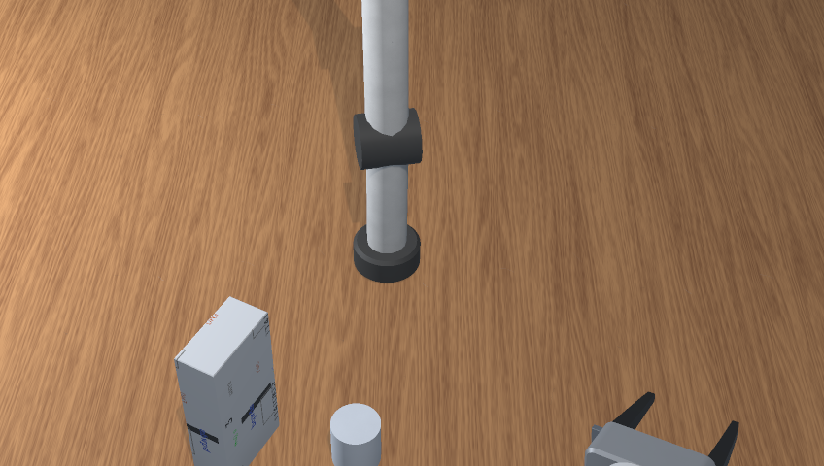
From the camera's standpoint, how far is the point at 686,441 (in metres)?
1.166

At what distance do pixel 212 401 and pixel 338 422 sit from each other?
0.463 ft

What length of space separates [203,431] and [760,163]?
0.816 metres

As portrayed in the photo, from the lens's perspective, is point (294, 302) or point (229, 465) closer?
point (229, 465)

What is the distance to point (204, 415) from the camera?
104.8cm

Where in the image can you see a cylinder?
(356,436)

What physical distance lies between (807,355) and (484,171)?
0.454 meters

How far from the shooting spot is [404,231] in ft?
4.256

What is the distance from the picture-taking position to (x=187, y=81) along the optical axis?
5.230 feet

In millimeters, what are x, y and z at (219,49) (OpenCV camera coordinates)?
(-277, -263, 1649)

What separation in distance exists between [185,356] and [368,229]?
0.341 metres

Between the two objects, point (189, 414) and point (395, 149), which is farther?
point (395, 149)

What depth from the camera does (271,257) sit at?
134.6cm

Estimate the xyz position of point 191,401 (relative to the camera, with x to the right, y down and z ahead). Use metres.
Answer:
(-0.200, 0.153, 1.043)

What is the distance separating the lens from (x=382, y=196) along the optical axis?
1245mm

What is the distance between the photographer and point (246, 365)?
1.049 metres

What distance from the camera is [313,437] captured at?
3.809ft

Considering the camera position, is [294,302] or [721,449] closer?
[721,449]
